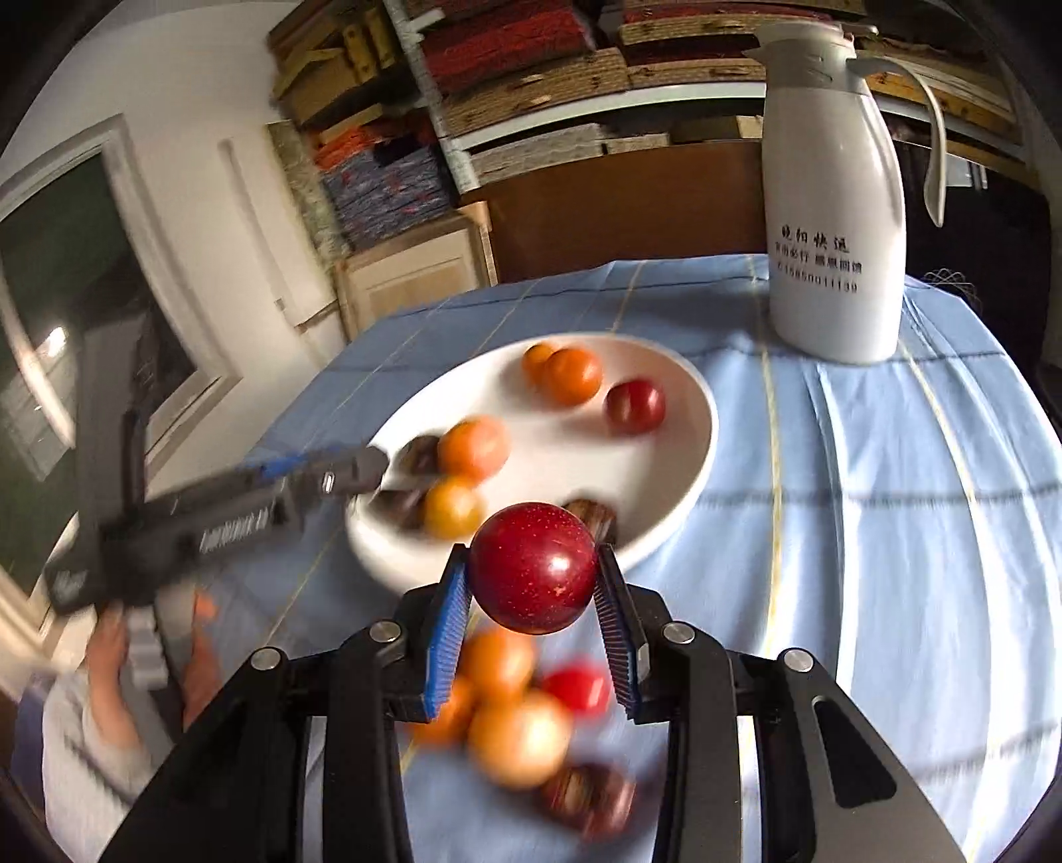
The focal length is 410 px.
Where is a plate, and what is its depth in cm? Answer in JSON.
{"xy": [691, 411], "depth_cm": 25.2}
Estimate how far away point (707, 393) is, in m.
0.244
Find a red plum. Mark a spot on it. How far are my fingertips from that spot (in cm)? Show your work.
Where the fingertips would meet: pixel (537, 564), depth ≈ 12.9 cm
Red plum: pixel (531, 575), depth ≈ 10.2 cm
Ahead = object depth - fingertip depth = 10.2 - 12.9 = -2.7 cm
Right of the fingertips ≈ -0.2 cm
Down from the fingertips ≈ -0.5 cm
Total distance = √(ahead² + right² + down²) = √((-2.7)² + (-0.2)² + (-0.5)²) = 2.8 cm
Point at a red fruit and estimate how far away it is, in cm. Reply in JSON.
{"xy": [577, 686], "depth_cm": 15.3}
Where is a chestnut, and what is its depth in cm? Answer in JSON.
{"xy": [589, 796], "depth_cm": 11.8}
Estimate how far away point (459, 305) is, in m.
0.613
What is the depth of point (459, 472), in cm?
26.6
